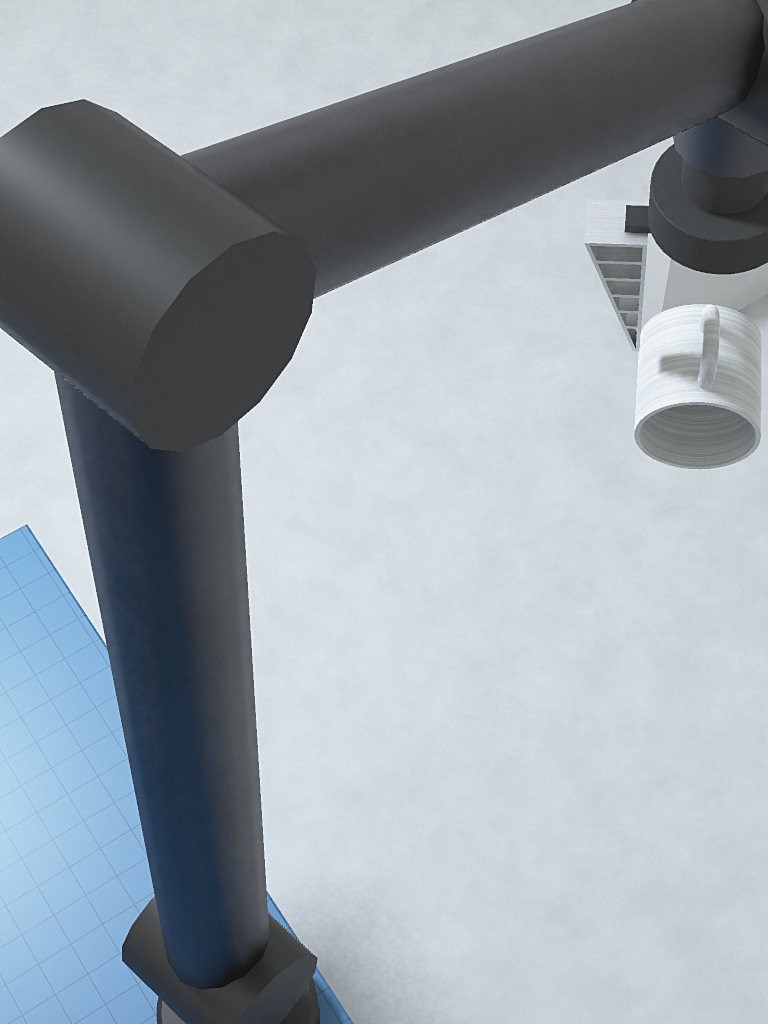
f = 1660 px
Relative to the camera, pixel [127, 678] sits at a depth of 0.71m.
Pixel [486, 634] and the mug at pixel [699, 373] are 0.99m apart.
Of pixel [617, 393] and the mug at pixel [699, 373], the more remote from the camera is pixel [617, 393].
A string stretched from pixel [617, 393] to pixel [331, 976] would measure 0.85m.
The Euclidean distance from pixel [80, 451] to pixel [127, 678] measures 0.15m.
The range from the camera to pixel [313, 123] is 0.59m.
The direct distance between pixel [38, 101] and pixel [313, 123] works out to 2.04m.
